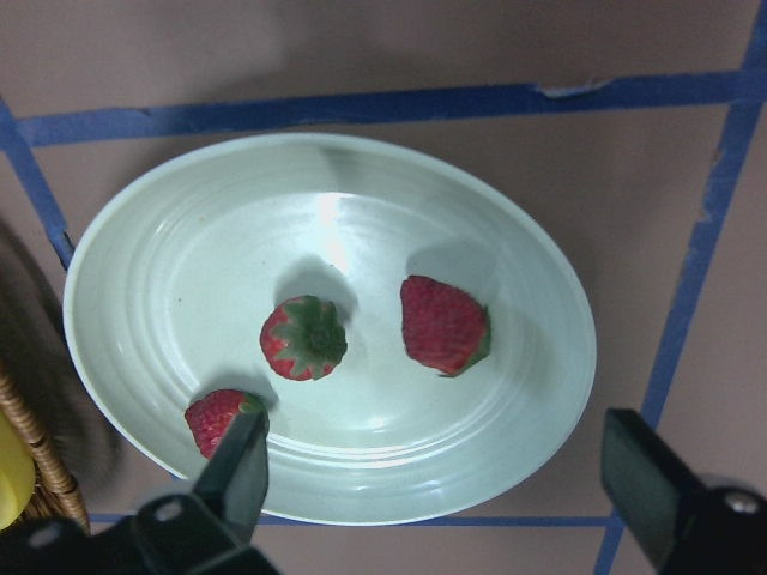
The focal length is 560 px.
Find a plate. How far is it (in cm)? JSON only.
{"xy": [169, 262], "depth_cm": 20.3}
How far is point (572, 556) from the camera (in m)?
0.33
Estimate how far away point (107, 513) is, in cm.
32.8
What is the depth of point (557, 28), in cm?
15.7
